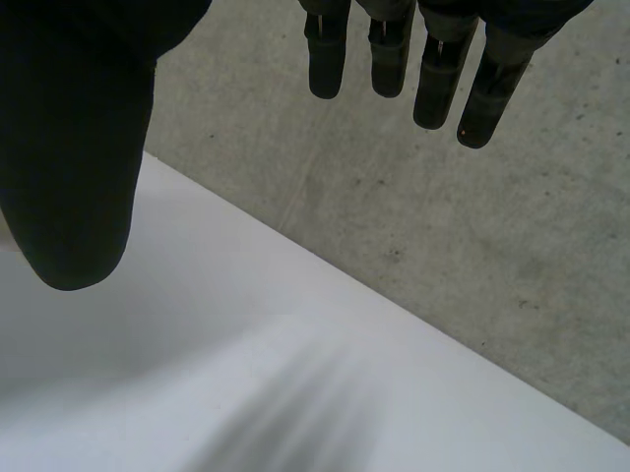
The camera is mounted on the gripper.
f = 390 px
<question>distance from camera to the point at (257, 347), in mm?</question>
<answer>383 mm.</answer>
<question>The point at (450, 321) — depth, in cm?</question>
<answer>62.6 cm.</answer>
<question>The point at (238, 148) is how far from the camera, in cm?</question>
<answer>74.4 cm.</answer>
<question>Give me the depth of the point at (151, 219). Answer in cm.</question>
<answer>55.9 cm.</answer>
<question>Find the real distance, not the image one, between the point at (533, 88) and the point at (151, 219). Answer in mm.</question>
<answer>572 mm.</answer>
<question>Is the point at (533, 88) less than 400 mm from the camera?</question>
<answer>Nope.</answer>
